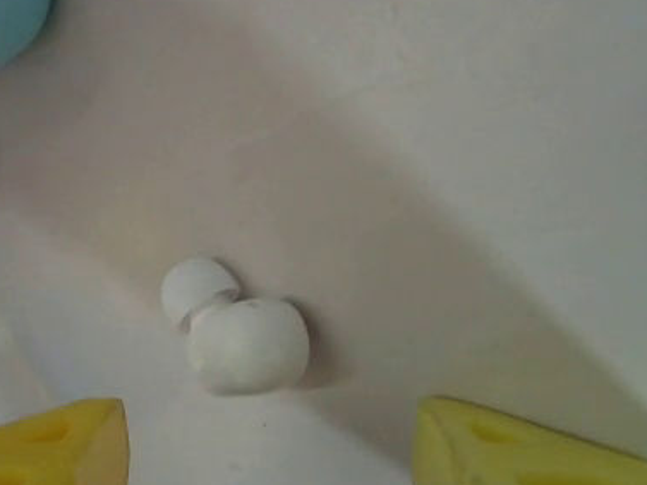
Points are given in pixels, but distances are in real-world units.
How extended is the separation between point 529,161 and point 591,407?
0.095ft

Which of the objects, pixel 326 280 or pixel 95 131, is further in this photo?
pixel 95 131

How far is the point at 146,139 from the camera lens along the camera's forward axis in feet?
0.36

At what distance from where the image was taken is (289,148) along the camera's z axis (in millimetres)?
89

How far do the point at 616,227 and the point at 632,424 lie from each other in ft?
0.08

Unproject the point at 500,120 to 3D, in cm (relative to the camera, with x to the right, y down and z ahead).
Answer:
(1.7, -1.2, 6.8)

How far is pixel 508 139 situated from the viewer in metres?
0.07

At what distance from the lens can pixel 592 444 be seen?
0.08 meters

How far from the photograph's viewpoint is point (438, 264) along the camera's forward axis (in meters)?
0.08

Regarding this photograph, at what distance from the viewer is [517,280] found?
76 millimetres

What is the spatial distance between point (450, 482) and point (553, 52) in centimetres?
5.0

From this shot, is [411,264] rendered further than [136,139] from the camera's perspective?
No

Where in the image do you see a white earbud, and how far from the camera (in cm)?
(241, 336), 9.5 cm

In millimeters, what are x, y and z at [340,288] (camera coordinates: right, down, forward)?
(2, 6, 95)

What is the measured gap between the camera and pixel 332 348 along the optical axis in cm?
10.3

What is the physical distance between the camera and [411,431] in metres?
0.10

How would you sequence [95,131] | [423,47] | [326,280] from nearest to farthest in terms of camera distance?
1. [423,47]
2. [326,280]
3. [95,131]
